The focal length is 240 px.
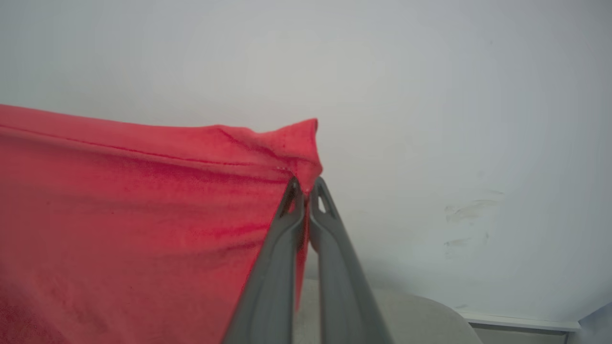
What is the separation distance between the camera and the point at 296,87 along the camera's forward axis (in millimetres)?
340

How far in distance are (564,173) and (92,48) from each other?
79.5 centimetres

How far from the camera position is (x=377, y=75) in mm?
325

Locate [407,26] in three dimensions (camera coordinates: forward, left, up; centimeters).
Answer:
(29.9, -13.3, 18.6)

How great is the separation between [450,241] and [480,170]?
18.5 cm

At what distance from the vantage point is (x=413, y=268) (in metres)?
0.558

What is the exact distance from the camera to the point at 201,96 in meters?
0.355

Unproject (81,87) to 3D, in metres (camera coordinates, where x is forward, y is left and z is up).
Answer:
(0.354, 0.355, 0.130)

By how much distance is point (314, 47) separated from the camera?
311mm

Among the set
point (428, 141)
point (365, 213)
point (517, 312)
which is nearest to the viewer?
point (428, 141)

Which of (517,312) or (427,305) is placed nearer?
(427,305)

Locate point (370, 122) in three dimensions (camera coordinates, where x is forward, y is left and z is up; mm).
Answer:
(363, -102, 74)

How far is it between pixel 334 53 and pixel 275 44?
0.262 feet

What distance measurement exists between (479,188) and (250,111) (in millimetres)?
429

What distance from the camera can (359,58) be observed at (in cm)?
31.7

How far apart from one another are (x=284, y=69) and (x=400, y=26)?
162 millimetres

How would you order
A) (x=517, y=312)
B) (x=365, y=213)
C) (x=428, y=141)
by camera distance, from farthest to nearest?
(x=517, y=312) → (x=365, y=213) → (x=428, y=141)

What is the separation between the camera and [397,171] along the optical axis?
410 mm

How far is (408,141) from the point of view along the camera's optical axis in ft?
1.238

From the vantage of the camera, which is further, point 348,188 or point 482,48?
point 348,188

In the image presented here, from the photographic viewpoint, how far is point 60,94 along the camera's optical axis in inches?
14.25

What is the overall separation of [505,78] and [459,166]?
149 mm

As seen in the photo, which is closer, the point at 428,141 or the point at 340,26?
the point at 340,26
